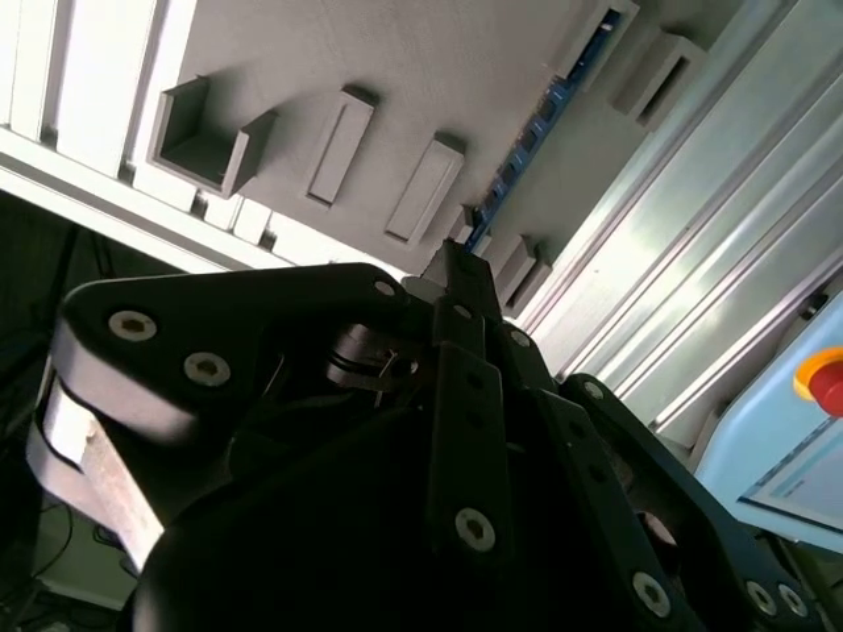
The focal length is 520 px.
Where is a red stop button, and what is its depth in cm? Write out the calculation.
Pixel: (826, 382)
Opposite edges: (825, 365), (825, 410)
Apparent size = 410 - 365 = 45 px
True size ≈ 2.3 cm
Distance = focal length × true size / apparent size = 520 × 2.3 / 45 = 26.6 cm
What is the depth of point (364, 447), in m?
0.078
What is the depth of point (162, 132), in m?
0.217
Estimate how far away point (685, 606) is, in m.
0.066
